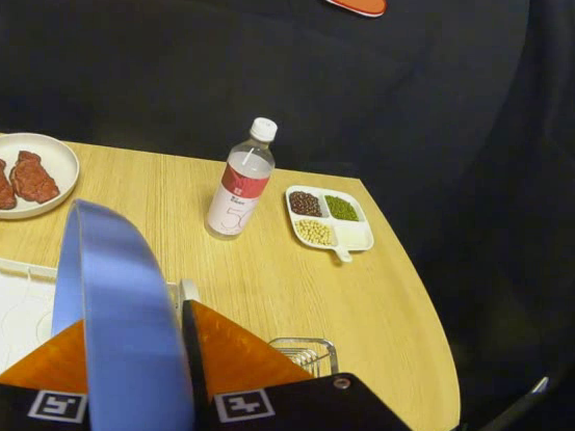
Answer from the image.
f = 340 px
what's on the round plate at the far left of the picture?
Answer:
it looks like pieces of reddish-brown meat.
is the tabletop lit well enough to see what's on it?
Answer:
yes, it's well lit
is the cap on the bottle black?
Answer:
no, it's white
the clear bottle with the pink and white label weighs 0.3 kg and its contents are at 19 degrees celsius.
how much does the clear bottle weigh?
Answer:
the clear bottle weighs 0.3 kg.
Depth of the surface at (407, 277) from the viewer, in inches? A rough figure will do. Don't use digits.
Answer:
twenty-two inches
